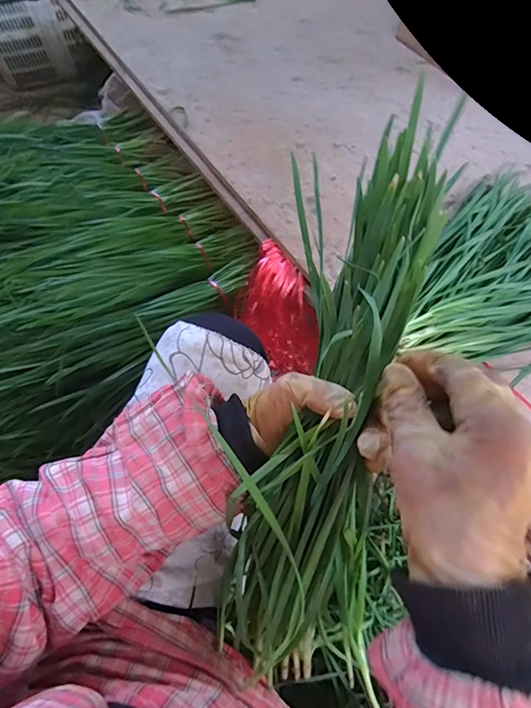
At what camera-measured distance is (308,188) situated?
1.968 ft

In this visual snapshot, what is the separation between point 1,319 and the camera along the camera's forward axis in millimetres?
596

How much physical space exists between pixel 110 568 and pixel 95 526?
4.3 centimetres

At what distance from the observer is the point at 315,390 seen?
0.277 metres

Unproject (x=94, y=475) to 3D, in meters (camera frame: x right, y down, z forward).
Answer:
(-0.129, 0.091, 0.300)

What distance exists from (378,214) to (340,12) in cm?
84.6

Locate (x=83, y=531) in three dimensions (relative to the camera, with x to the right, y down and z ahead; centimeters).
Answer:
(-13.3, 12.9, 29.0)

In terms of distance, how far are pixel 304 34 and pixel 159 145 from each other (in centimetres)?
36.6

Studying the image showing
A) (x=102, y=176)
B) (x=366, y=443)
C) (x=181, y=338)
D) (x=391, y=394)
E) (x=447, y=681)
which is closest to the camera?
(x=447, y=681)

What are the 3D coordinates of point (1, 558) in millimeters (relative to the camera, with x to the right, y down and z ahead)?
(-163, 127, 245)

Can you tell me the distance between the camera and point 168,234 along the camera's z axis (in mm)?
740

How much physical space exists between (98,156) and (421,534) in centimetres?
93.4

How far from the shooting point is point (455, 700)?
6.25 inches

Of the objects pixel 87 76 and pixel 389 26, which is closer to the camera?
pixel 389 26

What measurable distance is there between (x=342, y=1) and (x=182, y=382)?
3.216 ft

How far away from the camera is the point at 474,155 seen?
646mm

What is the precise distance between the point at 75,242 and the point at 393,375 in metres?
0.611

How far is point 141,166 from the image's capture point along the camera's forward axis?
86.0cm

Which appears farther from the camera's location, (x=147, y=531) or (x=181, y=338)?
(x=181, y=338)

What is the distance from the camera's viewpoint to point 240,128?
660 mm

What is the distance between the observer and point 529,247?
523 millimetres

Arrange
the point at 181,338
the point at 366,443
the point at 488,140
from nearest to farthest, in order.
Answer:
the point at 366,443 < the point at 181,338 < the point at 488,140

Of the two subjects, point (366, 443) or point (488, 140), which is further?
point (488, 140)
